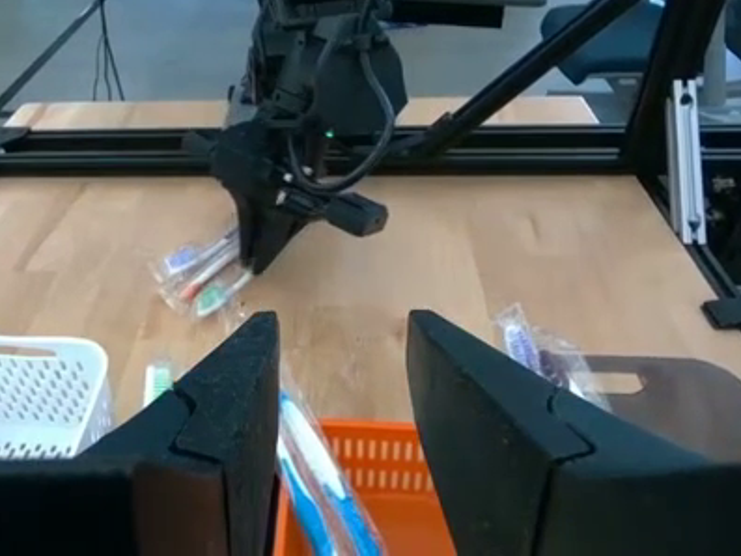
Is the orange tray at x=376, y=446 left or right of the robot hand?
It's right for the orange tray.
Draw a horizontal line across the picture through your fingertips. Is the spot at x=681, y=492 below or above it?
The spot at x=681, y=492 appears below the fingertips in the picture.
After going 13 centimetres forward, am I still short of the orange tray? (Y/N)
Y
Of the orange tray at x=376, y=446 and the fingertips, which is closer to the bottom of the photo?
The orange tray at x=376, y=446 is nearer the bottom of the photo than the fingertips.
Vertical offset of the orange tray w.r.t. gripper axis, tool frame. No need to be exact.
That's 18 centimetres down, gripper frame.
